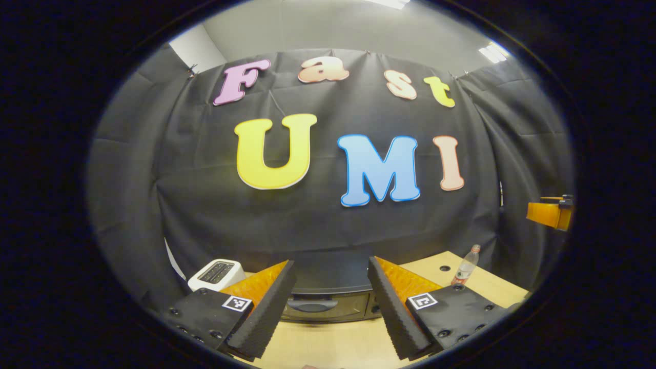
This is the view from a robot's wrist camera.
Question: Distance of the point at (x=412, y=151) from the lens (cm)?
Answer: 64.3 cm

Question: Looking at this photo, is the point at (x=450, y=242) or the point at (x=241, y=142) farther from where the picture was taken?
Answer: the point at (x=450, y=242)

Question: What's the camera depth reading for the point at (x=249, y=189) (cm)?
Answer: 58.4 cm

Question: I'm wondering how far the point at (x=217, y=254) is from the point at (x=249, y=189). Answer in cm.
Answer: 41.0 cm

